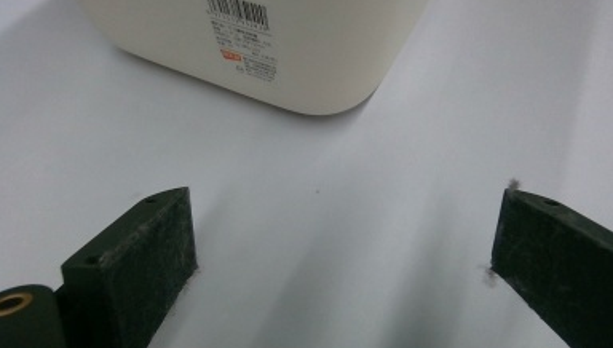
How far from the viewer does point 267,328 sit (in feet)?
0.41

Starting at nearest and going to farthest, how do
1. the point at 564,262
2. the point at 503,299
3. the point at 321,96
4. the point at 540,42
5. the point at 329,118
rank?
the point at 564,262
the point at 503,299
the point at 321,96
the point at 329,118
the point at 540,42

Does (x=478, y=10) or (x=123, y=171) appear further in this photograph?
(x=478, y=10)

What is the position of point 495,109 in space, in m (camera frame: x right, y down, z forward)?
(0.094, -0.032, 0.171)

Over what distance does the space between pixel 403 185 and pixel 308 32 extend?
0.247ft

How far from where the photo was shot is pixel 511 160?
0.15m

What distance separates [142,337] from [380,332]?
3.21 inches

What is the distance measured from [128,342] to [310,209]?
0.09 meters

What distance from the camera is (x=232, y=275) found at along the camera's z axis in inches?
5.33

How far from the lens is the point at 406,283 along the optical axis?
0.426 feet

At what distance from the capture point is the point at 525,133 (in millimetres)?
162

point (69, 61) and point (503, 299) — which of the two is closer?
point (503, 299)

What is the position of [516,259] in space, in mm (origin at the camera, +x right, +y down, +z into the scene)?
(55, 22, 89)

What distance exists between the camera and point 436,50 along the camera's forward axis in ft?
0.64

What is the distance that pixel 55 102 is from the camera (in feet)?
0.62

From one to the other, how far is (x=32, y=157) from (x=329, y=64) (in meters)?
0.15

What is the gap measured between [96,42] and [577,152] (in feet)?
0.88

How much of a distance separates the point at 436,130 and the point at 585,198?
0.222 feet

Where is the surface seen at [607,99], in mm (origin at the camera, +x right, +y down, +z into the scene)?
(150, -37, 170)

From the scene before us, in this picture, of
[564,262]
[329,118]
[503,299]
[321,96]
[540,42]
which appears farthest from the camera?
[540,42]

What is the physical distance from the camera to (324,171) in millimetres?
157

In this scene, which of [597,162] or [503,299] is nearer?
[503,299]

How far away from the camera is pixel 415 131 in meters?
0.17
